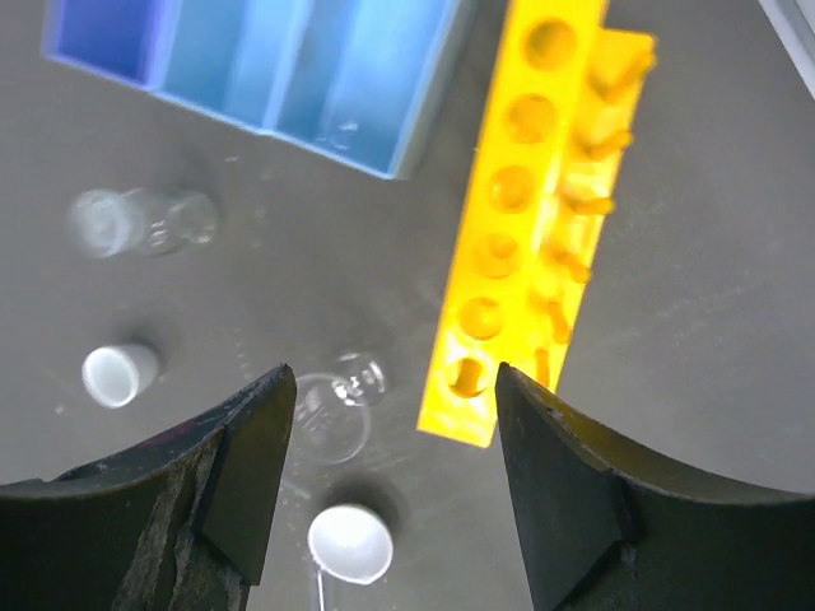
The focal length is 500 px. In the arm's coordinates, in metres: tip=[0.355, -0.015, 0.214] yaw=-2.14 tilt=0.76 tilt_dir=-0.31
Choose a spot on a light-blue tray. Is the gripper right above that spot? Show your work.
Light-blue tray: pixel (320, 78)
Going straight down, the gripper lands at: (468, 299)
Gap right in the image ≈ -0.089 m
Gap up in the image ≈ 0.138 m
Image right, in the arm's axes = (cos(yaw), sin(yaw)) = (cos(-2.14), sin(-2.14)) = (-0.539, -0.842)
Image up, in the arm's axes = (-sin(yaw), cos(yaw)) = (0.842, -0.539)
Move = gap right × image right + gap up × image up = -0.089 × (-0.539, -0.842) + 0.138 × (0.842, -0.539) = (0.164, 0.001) m
Goal = tip + move = (0.355, -0.015) + (0.164, 0.001) = (0.519, -0.014) m
Distance to move = √(0.164² + 0.001²) = 0.164 m
Lined up (within 0.02 m)? 0.164 ≥ 0.02, so no
